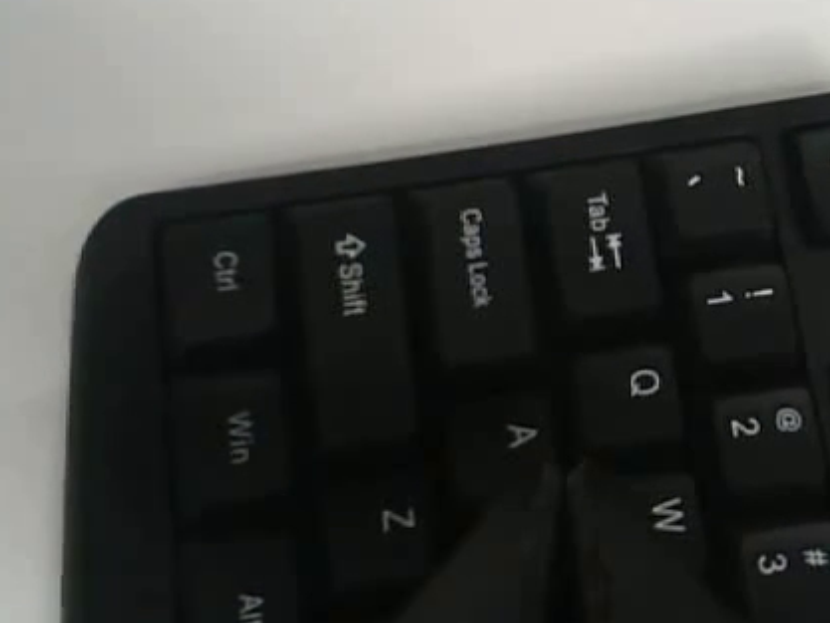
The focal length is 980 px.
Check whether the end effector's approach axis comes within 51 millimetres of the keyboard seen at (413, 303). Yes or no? yes
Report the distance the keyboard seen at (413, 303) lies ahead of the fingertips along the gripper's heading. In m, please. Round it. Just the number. 0.03
